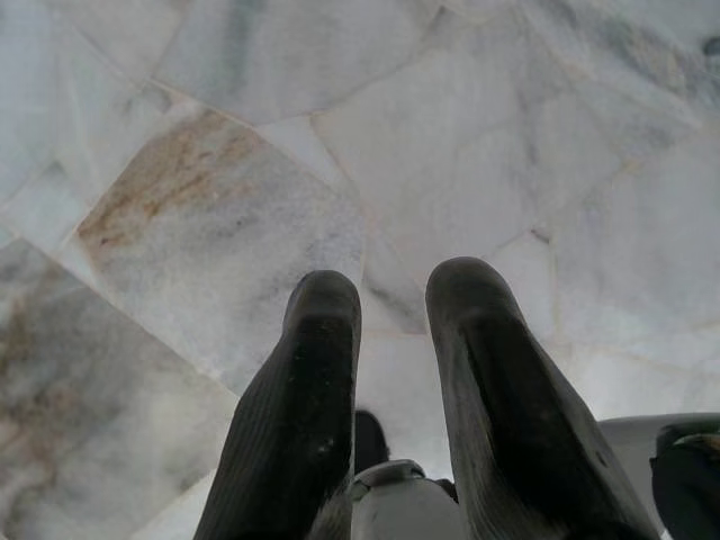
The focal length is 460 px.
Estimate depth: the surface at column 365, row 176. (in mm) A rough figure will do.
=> 670 millimetres.
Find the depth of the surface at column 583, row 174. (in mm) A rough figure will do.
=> 696 millimetres.
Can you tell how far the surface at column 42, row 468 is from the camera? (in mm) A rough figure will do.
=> 608 millimetres.
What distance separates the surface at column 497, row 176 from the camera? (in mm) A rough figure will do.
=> 686 millimetres.
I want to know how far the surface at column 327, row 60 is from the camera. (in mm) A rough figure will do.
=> 682 millimetres.
